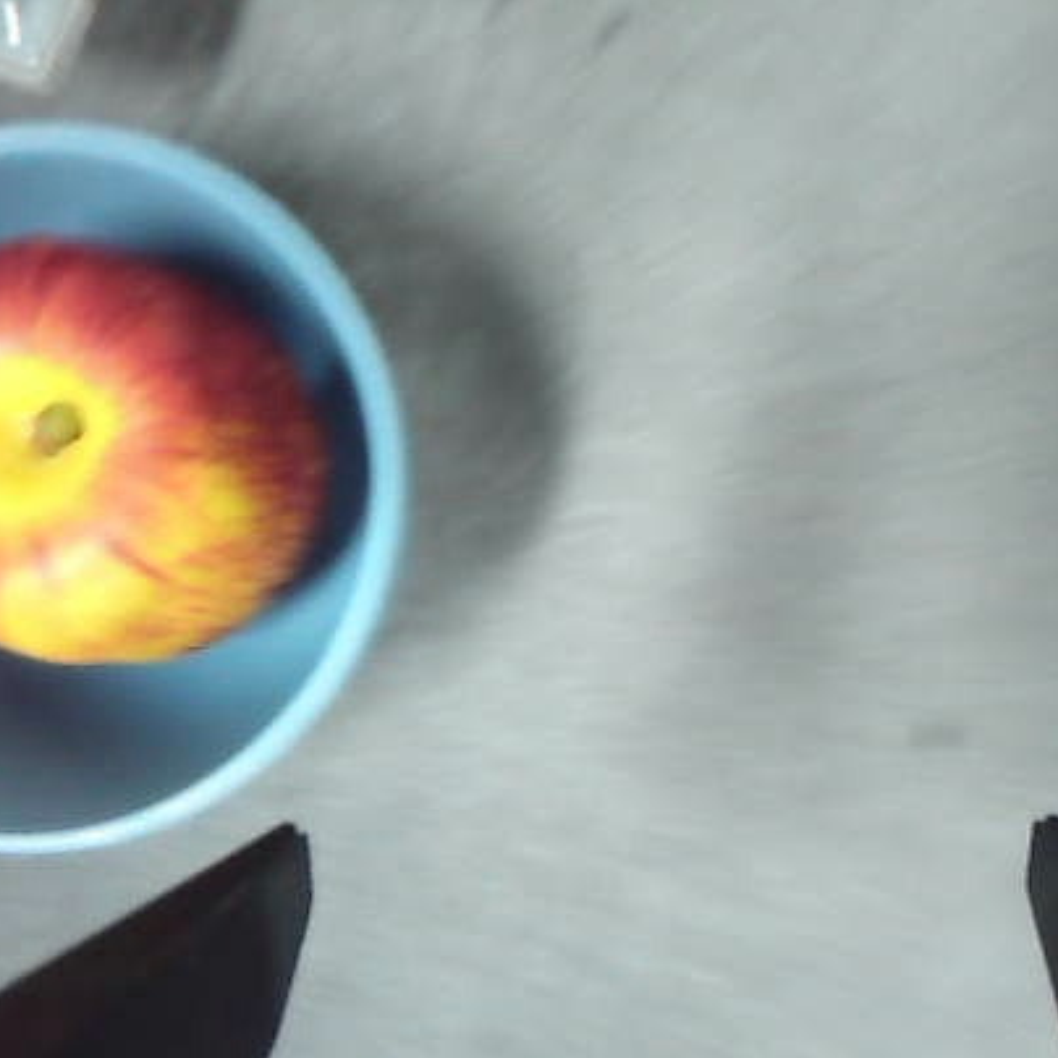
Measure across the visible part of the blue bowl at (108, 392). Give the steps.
Actual size ≈ 11.6 cm
Endpoints: (108, 129), (108, 841)
Size in the image = 841 − 129 = 712 px
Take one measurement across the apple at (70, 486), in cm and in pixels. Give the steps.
Actual size ≈ 6.6 cm
Endpoints: (16, 651), (146, 261)
Size in the image = √((146 − 16)² + (651 − 261)²) = 411 px
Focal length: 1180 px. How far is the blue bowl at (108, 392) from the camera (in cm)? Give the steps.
Depth = focal length × actual size ÷ size in the image = 1180 × 11.6 ÷ 712 = 19.2 cm
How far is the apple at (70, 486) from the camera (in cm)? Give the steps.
Depth = focal length × actual size ÷ size in the image = 1180 × 6.6 ÷ 411 = 18.9 cm
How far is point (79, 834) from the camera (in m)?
0.188
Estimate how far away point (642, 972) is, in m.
0.240
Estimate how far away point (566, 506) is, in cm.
24.8
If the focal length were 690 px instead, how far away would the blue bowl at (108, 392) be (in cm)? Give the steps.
Depth = focal length × actual size ÷ size in the image = 690 × 11.6 ÷ 712 = 11.2 cm
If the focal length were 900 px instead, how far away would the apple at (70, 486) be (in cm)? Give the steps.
Depth = focal length × actual size ÷ size in the image = 900 × 6.6 ÷ 411 = 14.5 cm
